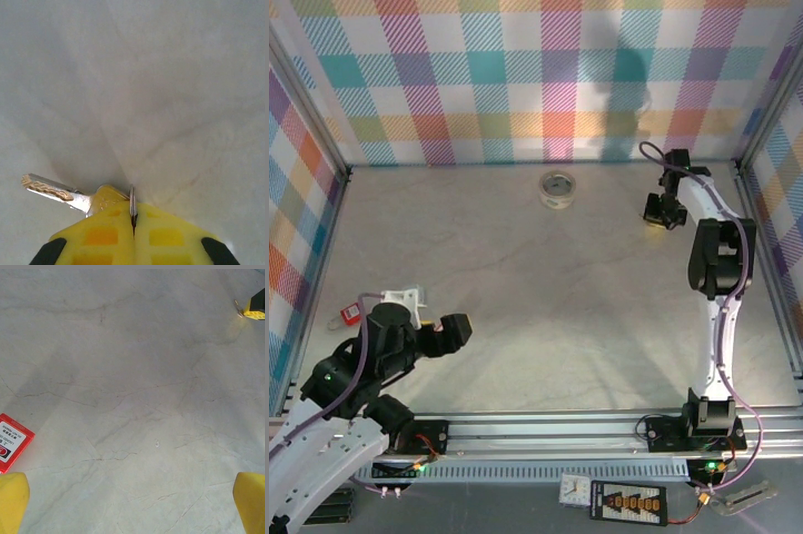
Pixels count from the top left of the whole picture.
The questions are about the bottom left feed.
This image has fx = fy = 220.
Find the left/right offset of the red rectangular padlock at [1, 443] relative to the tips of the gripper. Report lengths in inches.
left: 4.7
